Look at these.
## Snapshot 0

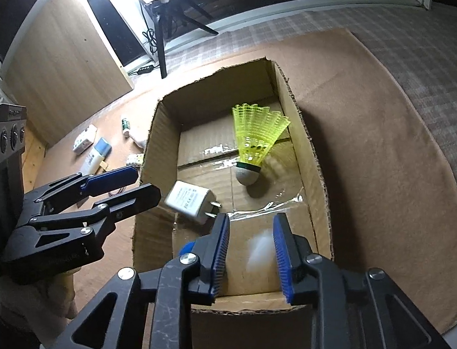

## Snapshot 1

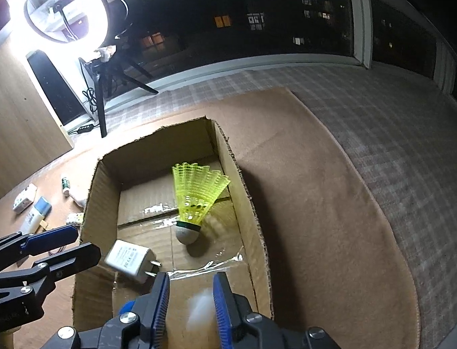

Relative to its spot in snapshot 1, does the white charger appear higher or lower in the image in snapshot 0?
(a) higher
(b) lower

(a) higher

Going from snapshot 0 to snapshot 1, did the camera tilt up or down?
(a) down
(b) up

(b) up

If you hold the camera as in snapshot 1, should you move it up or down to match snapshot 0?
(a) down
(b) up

(a) down

